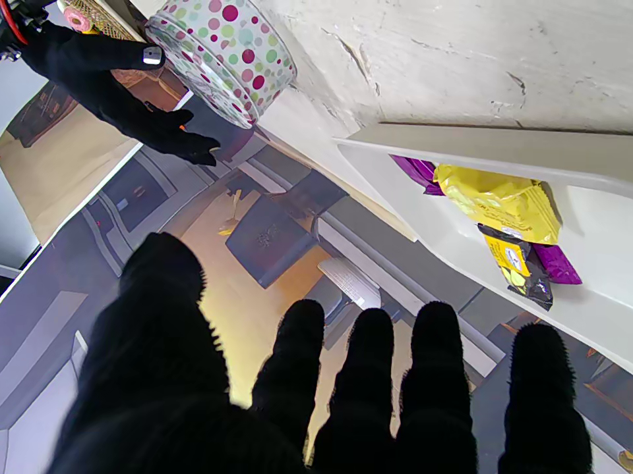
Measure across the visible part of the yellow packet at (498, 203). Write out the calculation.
True size ~ 7.2 cm
Opposite edges: (443, 193), (555, 215)
Size in pixels = sqrt((555 - 443)**2 + (215 - 193)**2) = 114 px
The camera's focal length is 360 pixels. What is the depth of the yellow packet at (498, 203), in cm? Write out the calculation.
Depth = focal length * true size / size in pixels = 360 * 7.2 / 114 = 22.7 cm
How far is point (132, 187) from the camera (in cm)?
101.5
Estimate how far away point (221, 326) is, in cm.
68.9
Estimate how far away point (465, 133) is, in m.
0.21
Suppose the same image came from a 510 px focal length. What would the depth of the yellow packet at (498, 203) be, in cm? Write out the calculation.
Depth = focal length * true size / size in pixels = 510 * 7.2 / 114 = 32.2 cm
